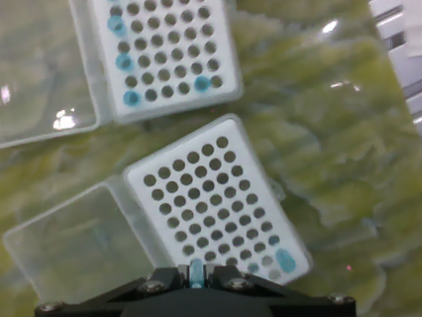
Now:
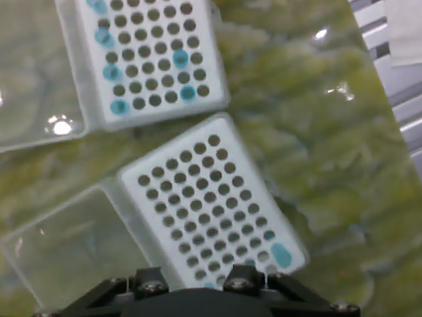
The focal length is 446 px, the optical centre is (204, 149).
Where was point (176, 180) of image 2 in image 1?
[183, 181]
